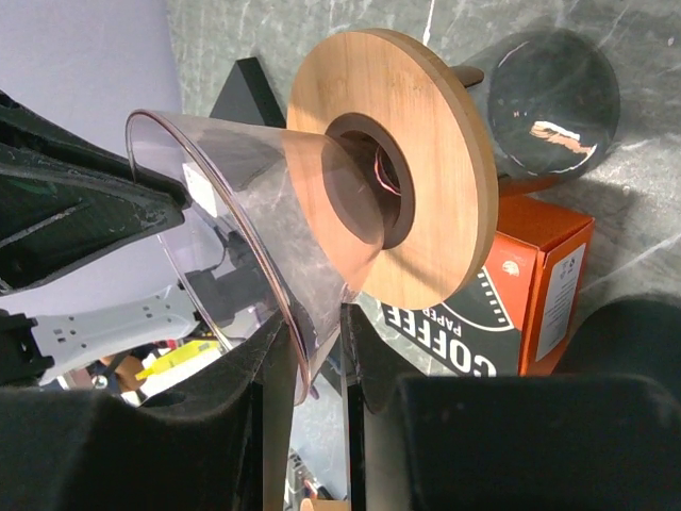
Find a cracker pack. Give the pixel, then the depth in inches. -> No cracker pack in view, so I can't say.
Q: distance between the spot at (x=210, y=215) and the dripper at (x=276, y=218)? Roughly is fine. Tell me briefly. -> approx 3 in
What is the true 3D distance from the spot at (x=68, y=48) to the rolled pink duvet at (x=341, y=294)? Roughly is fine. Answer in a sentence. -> I can't tell, because I don't see any rolled pink duvet.
